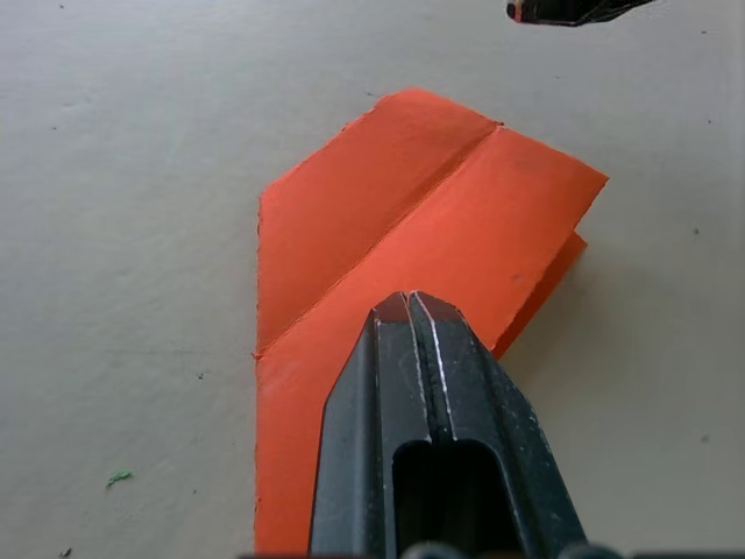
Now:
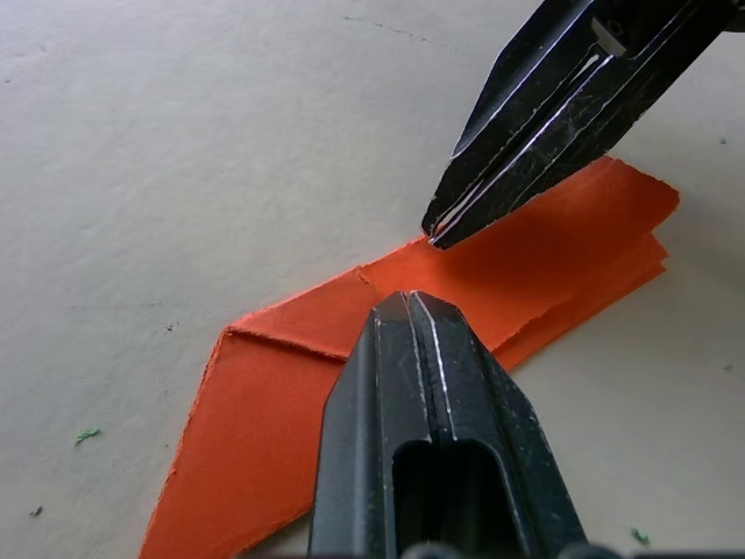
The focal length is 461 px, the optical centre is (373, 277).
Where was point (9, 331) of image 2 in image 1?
[46, 370]
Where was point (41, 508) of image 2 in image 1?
[70, 549]
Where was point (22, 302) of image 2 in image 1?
[60, 342]
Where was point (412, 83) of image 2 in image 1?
hidden
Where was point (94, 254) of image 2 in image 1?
[130, 299]
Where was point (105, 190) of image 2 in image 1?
[142, 238]
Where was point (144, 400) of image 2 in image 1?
[175, 445]
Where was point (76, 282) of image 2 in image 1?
[112, 326]
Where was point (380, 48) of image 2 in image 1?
hidden
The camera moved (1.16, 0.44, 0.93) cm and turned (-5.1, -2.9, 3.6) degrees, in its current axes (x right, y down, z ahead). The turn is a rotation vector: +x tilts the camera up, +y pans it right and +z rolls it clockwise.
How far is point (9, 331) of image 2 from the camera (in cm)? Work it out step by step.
In image 1: (46, 370)
Lens distortion: small
Without the rotation = (46, 370) rotated by (5.1, 2.9, -3.6) degrees = (89, 344)
Parallax in x = 89 - 9 = 80 px
Pixels from centre = 89 - 373 = -284 px
Depth = (focal length * move right - pixels from centre * move ahead) / parallax = (461 * 1.16 - (-284) * 0.93) / 80 = (534.76 - (-264.12)) / 80 = 798.88 / 80 = 10.0 cm
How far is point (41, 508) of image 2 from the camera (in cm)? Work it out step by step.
In image 1: (70, 549)
Lens distortion: small
Without the rotation = (70, 549) rotated by (5.1, 2.9, -3.6) degrees = (130, 505)
Parallax in x = 130 - 41 = 89 px
Pixels from centre = 130 - 373 = -243 px
Depth = (focal length * move right - pixels from centre * move ahead) / parallax = (461 * 1.16 - (-243) * 0.93) / 89 = (534.76 - (-225.99)) / 89 = 760.75 / 89 = 8.5 cm
